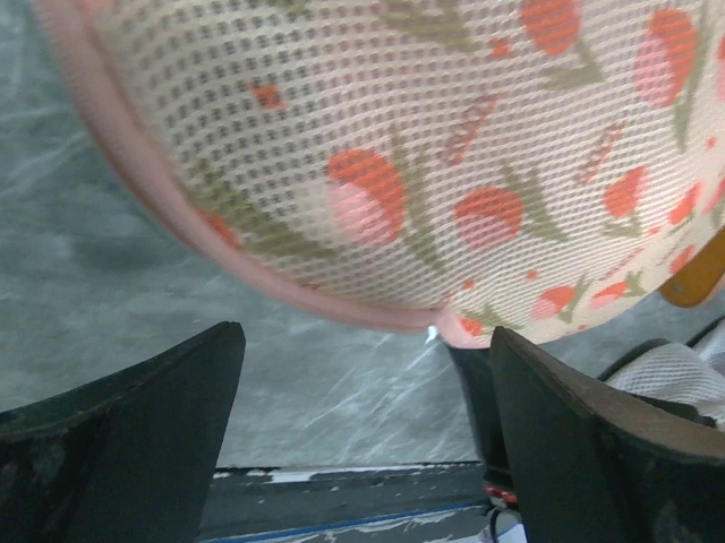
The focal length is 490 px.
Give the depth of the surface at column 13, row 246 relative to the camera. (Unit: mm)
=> about 142mm
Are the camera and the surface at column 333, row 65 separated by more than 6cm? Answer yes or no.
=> yes
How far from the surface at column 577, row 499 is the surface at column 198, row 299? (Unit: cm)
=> about 14.4cm
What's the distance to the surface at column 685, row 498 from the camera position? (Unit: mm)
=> about 51mm
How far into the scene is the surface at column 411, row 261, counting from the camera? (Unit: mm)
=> about 141mm
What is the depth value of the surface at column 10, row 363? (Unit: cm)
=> about 16.3cm
